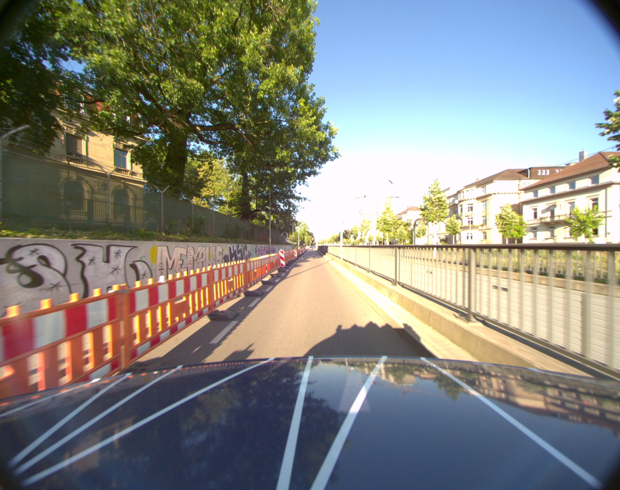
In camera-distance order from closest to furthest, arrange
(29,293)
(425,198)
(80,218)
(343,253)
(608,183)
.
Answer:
(29,293) < (80,218) < (343,253) < (425,198) < (608,183)

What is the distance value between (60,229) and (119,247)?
1.85m

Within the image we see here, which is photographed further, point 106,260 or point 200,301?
point 106,260

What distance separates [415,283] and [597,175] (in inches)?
1955

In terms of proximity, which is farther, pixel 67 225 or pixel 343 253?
pixel 343 253

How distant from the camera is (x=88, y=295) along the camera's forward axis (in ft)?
15.7

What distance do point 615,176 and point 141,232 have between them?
15.2m

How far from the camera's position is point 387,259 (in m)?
5.75

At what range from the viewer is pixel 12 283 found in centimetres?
355

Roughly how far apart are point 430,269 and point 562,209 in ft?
170

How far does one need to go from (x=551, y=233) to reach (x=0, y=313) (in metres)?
58.6

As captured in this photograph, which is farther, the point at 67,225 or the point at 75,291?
the point at 67,225

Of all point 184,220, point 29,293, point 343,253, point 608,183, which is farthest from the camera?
point 608,183

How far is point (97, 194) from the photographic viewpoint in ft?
22.2

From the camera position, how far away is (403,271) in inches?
189

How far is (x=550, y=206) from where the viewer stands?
126ft

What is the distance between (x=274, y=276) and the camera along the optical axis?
441 inches

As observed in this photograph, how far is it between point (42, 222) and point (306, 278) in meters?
8.82

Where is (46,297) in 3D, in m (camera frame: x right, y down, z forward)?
(-4.92, 0.92, 4.04)

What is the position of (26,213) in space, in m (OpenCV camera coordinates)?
(-6.66, -0.80, 5.10)

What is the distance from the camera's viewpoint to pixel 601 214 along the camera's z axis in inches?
1236

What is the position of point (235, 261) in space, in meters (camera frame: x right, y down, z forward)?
(-4.80, 0.90, 13.88)

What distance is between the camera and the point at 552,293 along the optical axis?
253 inches
